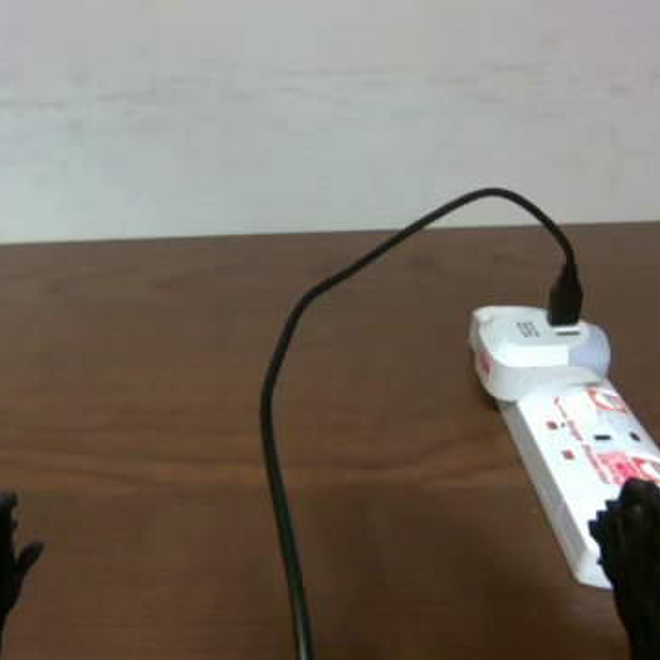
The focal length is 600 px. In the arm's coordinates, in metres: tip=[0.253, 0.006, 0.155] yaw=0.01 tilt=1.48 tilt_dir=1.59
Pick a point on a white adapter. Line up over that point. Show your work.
White adapter: at (585, 446)
Spot straight below the gripper: below the picture
Gap right in the picture ~ 0.136 m
Gap up in the picture ~ 0.165 m
Picture right, in the arm's axes = (cos(yaw), sin(yaw)) = (cos(0.01), sin(0.01)) = (1.000, 0.010)
Picture up, in the arm's axes = (-sin(yaw), cos(yaw)) = (-0.010, 1.000)
Move = gap right * picture right + gap up * picture up = 0.136 * (1.000, 0.010) + 0.165 * (-0.010, 1.000) = (0.134, 0.166) m
New position = tip + move = (0.253, 0.006) + (0.134, 0.166) = (0.387, 0.172) m
Distance to move = sqrt(0.134**2 + 0.166**2) = 0.213 m
Lined up before the move (within 0.02 m)? 0.213 >= 0.02, so no
